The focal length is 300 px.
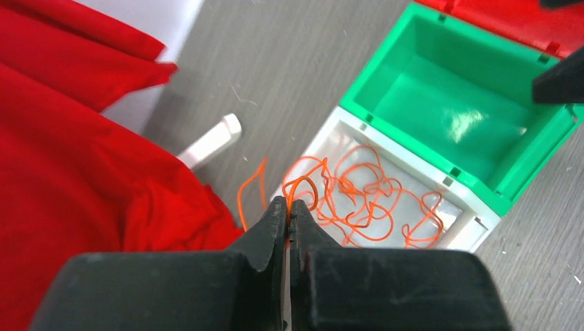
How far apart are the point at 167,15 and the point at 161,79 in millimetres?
191

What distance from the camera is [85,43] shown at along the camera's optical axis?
0.955 ft

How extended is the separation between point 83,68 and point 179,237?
0.777ft

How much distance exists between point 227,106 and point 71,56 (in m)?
0.200

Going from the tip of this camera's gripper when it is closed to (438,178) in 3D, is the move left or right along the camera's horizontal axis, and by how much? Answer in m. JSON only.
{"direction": "right", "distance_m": 0.128}

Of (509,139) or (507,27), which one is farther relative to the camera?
(509,139)

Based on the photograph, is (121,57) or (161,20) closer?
(121,57)

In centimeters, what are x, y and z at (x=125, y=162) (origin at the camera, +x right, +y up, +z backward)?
(-19.6, 0.6, -35.0)

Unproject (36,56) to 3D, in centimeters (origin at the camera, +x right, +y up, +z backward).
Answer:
(-22.8, 9.9, -26.2)

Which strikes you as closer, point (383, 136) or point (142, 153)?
point (383, 136)

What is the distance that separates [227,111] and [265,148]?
0.295ft

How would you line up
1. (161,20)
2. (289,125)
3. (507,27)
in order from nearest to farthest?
(507,27)
(289,125)
(161,20)

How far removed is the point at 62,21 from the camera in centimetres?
27.2

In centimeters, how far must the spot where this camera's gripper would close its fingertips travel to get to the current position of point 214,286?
11.7

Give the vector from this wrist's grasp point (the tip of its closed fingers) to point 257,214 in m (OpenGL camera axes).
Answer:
(-0.044, -0.046, -0.253)

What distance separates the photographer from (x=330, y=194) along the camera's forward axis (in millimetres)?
363

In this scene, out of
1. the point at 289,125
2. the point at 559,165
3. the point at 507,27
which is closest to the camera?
the point at 507,27

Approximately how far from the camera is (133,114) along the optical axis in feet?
1.603

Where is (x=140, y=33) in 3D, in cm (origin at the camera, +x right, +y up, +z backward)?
(-16.8, 14.9, -32.8)

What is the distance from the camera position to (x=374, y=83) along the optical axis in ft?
1.017

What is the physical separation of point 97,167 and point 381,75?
33.9 centimetres

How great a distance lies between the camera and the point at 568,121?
0.837 feet

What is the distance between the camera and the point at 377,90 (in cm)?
32.8

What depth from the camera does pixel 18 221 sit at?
289mm

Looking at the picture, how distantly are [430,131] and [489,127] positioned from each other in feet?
0.190

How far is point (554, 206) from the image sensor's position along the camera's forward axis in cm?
28.2

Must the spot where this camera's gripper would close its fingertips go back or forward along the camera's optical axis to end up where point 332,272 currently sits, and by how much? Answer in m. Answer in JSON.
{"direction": "back", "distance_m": 0.116}
